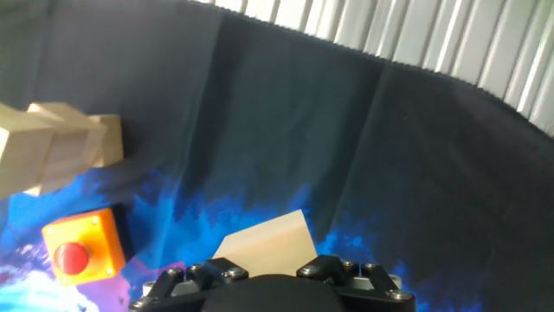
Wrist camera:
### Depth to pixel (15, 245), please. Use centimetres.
The camera is 53 centimetres from pixel (15, 245).

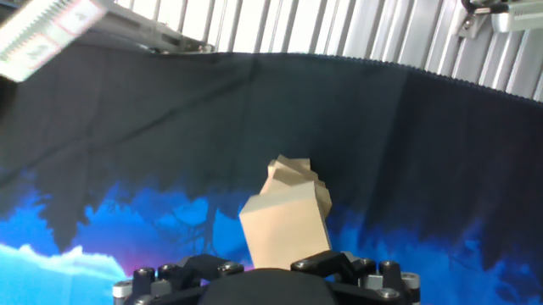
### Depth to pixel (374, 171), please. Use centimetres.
The camera is 58 centimetres from pixel (374, 171).

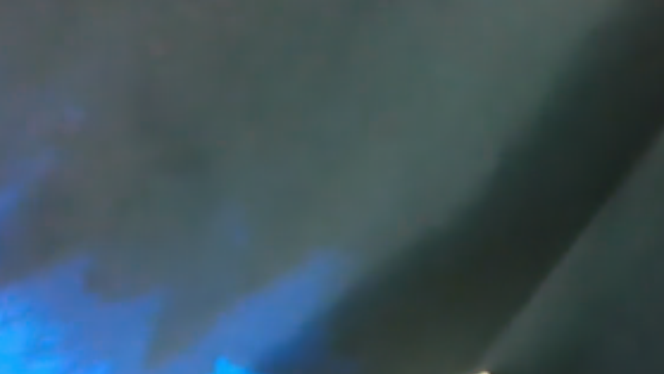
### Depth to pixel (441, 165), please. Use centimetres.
The camera is 29 centimetres from pixel (441, 165).

